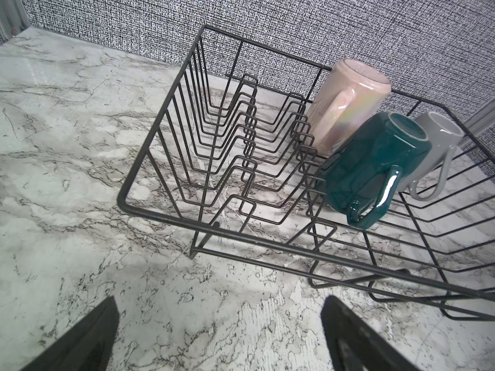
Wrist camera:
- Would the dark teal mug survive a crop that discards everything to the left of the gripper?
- yes
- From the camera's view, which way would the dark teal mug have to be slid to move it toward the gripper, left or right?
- left
